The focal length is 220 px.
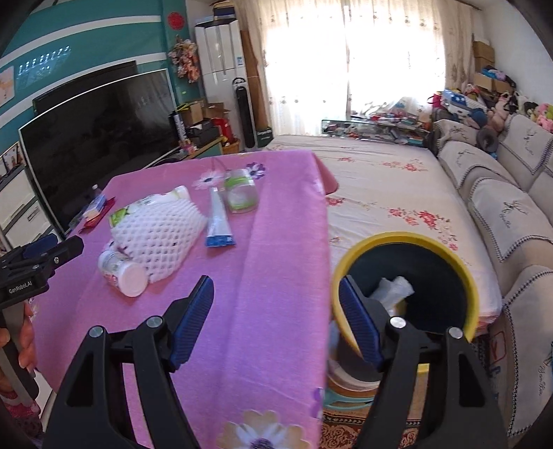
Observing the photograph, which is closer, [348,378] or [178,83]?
[348,378]

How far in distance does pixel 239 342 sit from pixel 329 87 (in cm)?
282.0

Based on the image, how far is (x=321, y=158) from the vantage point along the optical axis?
1772 millimetres

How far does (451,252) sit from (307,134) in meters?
2.704

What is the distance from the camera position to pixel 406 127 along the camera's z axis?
6.239ft

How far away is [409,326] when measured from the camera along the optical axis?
0.217 ft

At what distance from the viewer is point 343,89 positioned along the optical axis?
2.190m

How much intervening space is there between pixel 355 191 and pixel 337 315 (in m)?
1.201

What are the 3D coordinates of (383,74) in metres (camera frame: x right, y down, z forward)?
(1.274, -1.783, 1.880)

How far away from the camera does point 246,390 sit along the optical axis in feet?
0.473

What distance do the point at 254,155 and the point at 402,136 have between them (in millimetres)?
2223

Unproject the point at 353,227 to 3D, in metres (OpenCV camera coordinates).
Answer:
(0.389, 0.014, 1.047)

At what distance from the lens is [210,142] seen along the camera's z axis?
1.991m

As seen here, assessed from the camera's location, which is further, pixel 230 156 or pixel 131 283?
pixel 230 156

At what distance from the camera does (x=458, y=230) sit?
2.988 ft

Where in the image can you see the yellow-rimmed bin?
[468,276]

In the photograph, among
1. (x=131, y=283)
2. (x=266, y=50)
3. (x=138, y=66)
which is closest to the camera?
(x=131, y=283)

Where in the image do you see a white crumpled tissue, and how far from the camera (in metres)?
[392, 292], 0.335 metres

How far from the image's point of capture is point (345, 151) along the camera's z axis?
186.6cm
